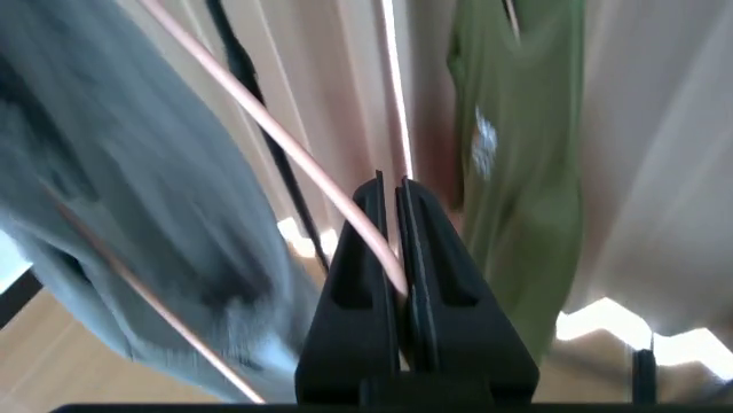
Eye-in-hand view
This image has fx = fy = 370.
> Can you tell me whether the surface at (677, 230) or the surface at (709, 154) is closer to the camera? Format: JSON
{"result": "surface at (709, 154)"}
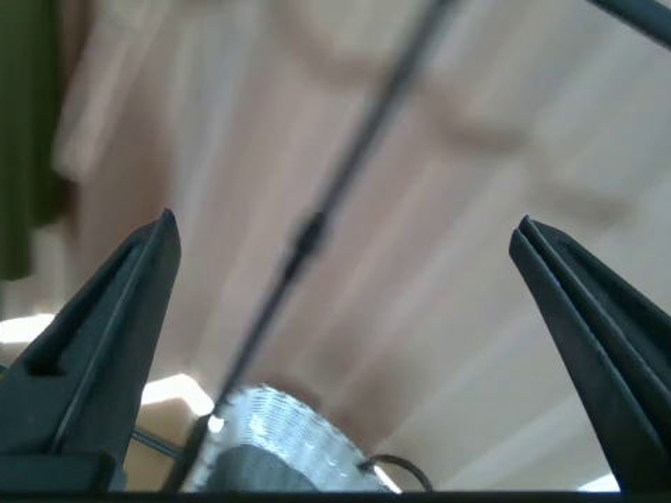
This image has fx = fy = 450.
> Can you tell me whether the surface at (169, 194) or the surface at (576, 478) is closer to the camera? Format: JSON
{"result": "surface at (169, 194)"}
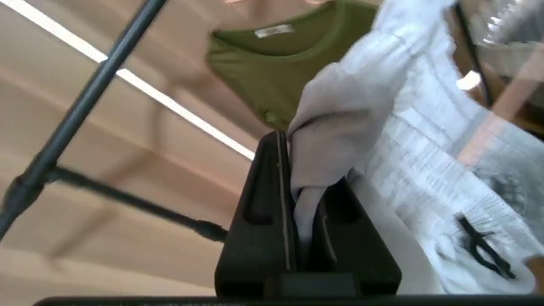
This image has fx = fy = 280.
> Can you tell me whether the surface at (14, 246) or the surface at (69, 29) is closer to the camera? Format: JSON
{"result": "surface at (69, 29)"}
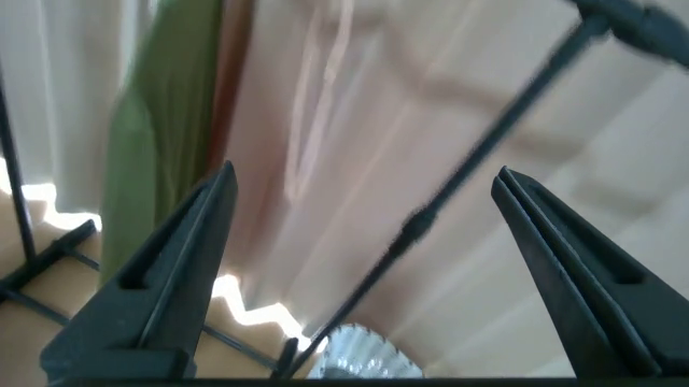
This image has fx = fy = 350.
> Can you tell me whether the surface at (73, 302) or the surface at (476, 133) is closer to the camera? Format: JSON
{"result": "surface at (476, 133)"}
